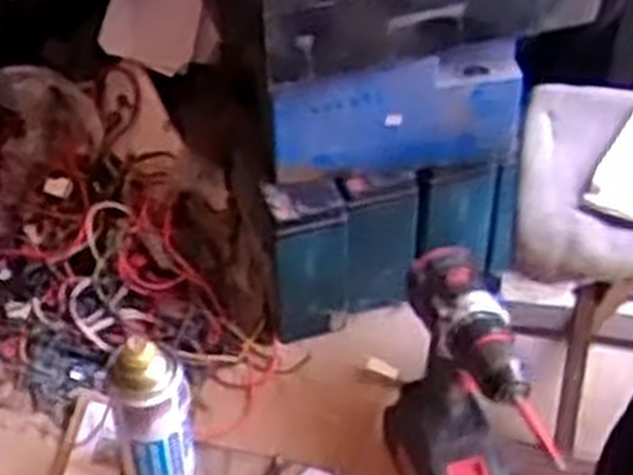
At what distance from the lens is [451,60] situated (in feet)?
3.516

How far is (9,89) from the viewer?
49.56 inches

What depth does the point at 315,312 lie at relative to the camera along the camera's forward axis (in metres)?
1.182

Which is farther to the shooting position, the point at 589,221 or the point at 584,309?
the point at 584,309

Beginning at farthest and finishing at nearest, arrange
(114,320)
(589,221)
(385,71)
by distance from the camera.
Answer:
(114,320), (385,71), (589,221)

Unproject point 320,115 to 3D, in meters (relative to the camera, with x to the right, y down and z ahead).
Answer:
(0.003, -0.115, 1.067)

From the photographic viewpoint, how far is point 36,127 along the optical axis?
1270 mm

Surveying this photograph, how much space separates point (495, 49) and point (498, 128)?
87 millimetres

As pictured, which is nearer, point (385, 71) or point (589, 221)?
point (589, 221)

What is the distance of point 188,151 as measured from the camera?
117.3 cm

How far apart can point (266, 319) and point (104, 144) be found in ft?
0.977

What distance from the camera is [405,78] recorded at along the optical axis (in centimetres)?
106.2

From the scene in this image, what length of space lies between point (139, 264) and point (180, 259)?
1.69 inches

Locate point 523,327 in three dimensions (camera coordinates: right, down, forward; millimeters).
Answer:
(212, 93, 1201)

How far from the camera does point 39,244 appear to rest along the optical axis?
4.019 ft

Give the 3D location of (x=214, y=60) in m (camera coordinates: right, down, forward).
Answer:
(-0.110, -0.190, 1.212)

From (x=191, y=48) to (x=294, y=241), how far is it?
0.255 m

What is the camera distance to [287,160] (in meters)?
1.103

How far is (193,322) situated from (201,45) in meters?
0.294

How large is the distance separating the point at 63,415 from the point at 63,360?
0.205ft

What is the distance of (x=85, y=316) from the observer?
1.163m

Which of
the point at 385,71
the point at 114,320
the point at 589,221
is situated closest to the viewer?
the point at 589,221
